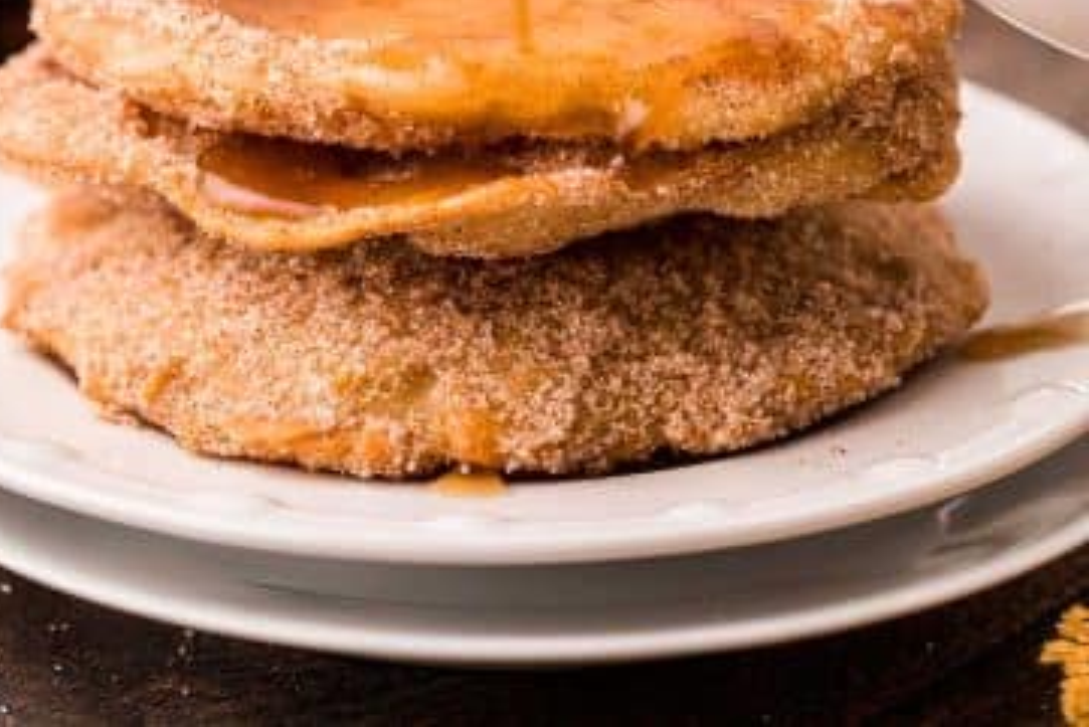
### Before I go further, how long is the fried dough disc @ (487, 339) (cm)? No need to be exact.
approx. 11 cm

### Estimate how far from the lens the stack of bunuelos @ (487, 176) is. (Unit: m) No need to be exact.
approx. 0.61 m

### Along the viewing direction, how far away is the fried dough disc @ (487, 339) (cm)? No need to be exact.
approx. 61 cm

